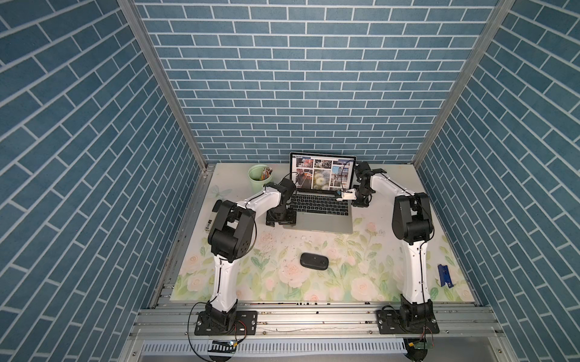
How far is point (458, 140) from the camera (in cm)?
94.2
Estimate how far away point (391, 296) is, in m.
0.811
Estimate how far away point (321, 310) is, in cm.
79.5
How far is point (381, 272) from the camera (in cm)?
86.5
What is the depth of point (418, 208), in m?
0.629
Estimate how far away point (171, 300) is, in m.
0.805
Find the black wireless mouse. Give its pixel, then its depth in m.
(308, 260), 0.872 m
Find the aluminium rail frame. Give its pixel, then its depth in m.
(275, 321), 0.771 m
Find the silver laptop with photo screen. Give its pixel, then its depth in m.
(317, 179), 1.064 m
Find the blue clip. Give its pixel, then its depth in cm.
(443, 271), 85.6 cm
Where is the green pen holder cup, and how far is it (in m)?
(259, 175), 1.044 m
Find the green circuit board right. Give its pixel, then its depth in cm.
(418, 344), 72.5 cm
